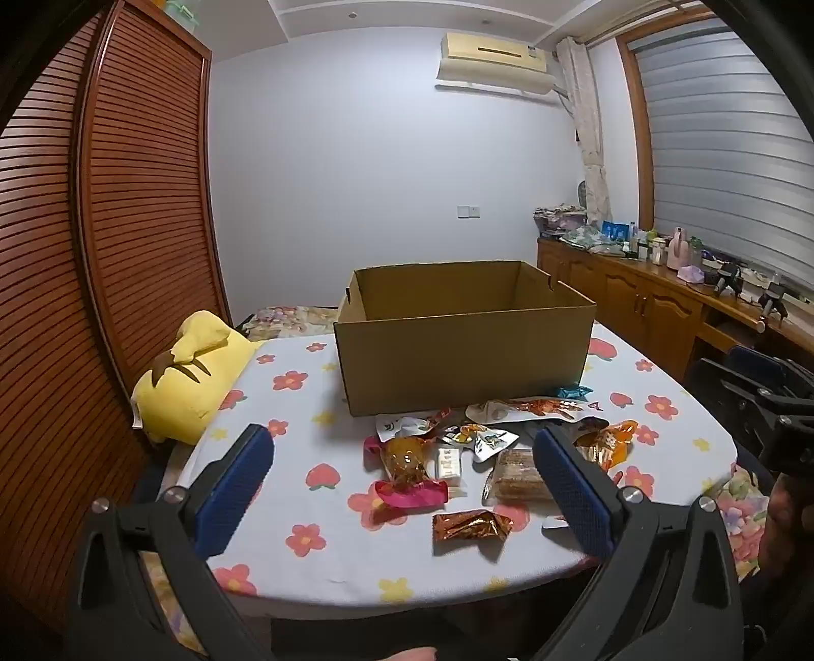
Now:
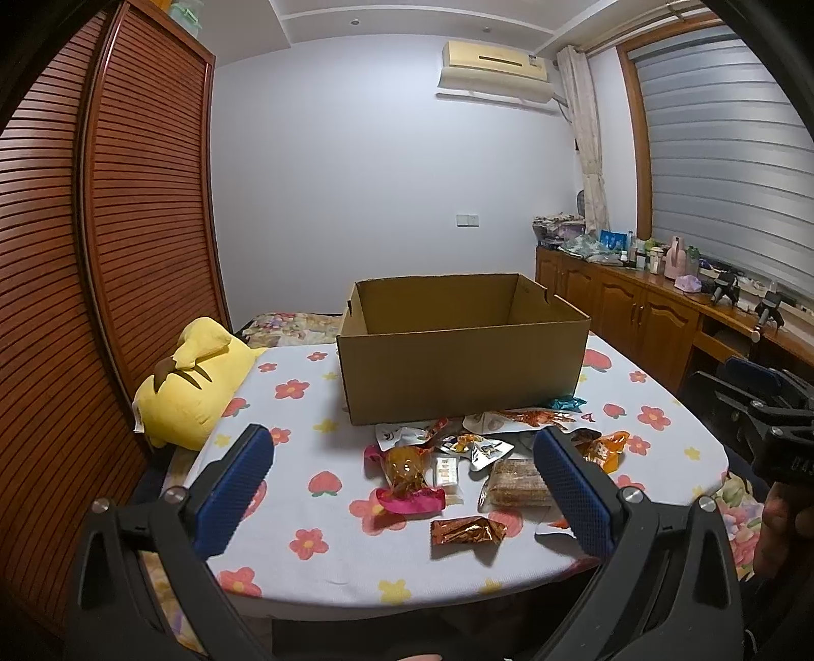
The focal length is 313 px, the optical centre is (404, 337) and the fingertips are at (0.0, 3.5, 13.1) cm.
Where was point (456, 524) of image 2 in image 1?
[460, 518]
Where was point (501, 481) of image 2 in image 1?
[507, 473]
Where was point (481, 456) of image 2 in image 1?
[484, 446]
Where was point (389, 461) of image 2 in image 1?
[390, 453]
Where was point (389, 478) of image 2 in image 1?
[389, 470]
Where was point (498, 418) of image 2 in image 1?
[502, 407]
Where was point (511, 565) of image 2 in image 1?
[517, 562]
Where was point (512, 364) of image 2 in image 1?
[516, 350]
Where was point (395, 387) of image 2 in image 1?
[395, 375]
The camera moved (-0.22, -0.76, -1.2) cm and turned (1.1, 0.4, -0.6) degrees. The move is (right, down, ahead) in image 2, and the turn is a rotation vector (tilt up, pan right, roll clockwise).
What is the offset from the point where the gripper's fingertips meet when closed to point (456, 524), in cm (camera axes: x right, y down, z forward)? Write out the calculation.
Match in image 1: (460, 518)
Lens distortion: too large to triangulate
Depth by eye ~ 22.7 cm
Right of the camera ~ 4.4 cm
Down from the camera ~ 15.7 cm
Offset = (right, down, depth) - fingertips = (4.4, 15.7, 22.7) - (0.0, 3.5, 13.1) = (4.4, 12.2, 9.6) cm
Between the fingers? no
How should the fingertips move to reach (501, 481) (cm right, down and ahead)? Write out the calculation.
Match in image 1: (507, 473)
Lens distortion: too large to triangulate
Depth by eye ~ 25.8 cm
Right of the camera ~ 9.0 cm
Down from the camera ~ 13.3 cm
Offset = (right, down, depth) - fingertips = (9.0, 13.3, 25.8) - (0.0, 3.5, 13.1) = (9.0, 9.8, 12.7) cm
Between the fingers? no
